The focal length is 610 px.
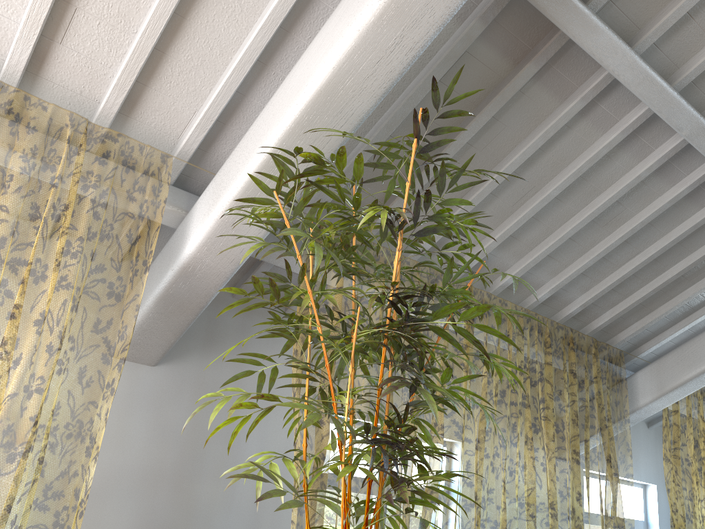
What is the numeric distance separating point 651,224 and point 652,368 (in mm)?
1664

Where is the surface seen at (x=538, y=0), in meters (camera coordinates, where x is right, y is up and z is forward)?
(0.83, 1.18, 2.73)

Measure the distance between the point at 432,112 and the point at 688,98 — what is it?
158 centimetres

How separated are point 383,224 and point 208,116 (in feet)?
4.89

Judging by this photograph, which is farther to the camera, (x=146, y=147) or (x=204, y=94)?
(x=146, y=147)

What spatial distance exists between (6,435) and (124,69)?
6.98 metres

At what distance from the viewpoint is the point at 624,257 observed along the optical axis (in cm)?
472

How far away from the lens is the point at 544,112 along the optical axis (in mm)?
3538

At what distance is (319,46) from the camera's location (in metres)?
2.57

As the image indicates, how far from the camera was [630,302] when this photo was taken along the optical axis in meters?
5.12

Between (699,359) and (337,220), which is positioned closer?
(337,220)

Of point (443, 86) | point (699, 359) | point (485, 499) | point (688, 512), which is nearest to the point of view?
point (443, 86)

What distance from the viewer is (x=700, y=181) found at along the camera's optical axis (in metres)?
4.12

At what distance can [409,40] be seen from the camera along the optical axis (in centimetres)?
242

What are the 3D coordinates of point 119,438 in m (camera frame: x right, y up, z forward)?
(-1.35, -1.01, 3.54)

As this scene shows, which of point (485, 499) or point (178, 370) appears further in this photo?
point (485, 499)

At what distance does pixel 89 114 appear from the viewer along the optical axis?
3.06 meters

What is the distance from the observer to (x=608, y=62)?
3.04 m

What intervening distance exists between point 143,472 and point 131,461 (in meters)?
0.10

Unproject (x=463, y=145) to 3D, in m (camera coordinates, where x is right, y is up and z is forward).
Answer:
(0.64, 0.69, 3.53)

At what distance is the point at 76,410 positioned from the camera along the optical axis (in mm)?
8716

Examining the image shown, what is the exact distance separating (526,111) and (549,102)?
0.13 metres

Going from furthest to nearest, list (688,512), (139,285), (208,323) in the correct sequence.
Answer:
(688,512)
(139,285)
(208,323)
